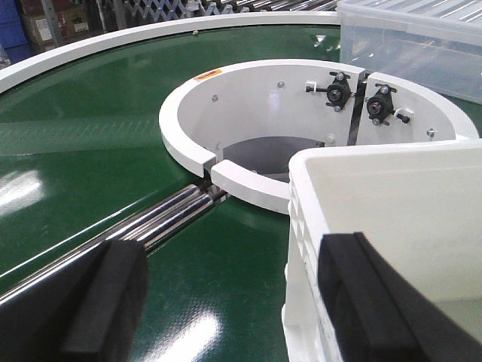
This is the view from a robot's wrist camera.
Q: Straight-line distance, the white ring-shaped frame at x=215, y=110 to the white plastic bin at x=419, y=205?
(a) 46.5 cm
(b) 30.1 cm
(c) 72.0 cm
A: c
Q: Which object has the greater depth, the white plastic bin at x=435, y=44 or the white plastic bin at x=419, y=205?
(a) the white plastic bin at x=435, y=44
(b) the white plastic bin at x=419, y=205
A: a
